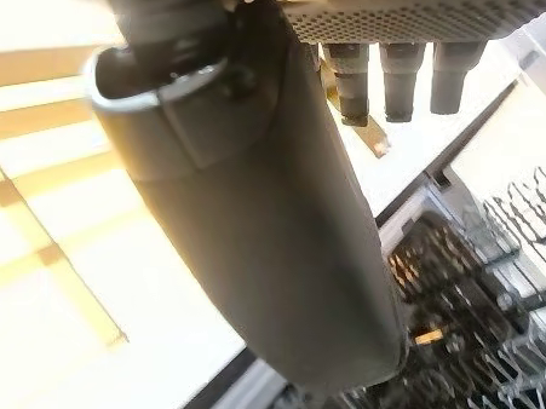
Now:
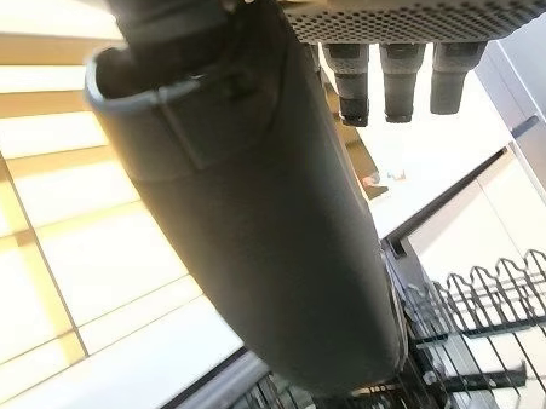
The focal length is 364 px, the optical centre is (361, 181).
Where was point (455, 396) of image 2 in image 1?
[537, 313]
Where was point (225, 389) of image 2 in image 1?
hidden
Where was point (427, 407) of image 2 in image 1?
[505, 334]
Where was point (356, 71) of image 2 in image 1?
on the gripper
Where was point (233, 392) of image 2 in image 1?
hidden
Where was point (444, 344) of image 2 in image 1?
[516, 260]
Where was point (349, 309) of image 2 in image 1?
on the gripper
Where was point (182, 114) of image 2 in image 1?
on the gripper
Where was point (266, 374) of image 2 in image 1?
hidden
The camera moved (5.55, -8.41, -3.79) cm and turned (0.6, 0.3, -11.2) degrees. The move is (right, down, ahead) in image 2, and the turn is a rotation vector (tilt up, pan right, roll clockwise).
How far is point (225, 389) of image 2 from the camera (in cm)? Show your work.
Match in image 1: hidden, so can't triangulate
Depth ≈ 30.1 cm
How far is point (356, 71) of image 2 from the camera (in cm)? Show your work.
Match in image 1: it moves with the camera, so can't triangulate
Depth ≈ 14.9 cm
